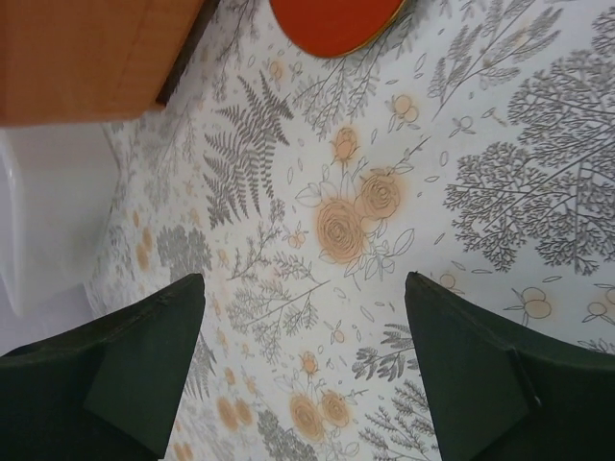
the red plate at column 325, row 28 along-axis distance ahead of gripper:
0.14 meters
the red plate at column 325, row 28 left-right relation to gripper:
right
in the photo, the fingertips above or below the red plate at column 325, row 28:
below
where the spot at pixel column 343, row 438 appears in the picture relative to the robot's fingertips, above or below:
below
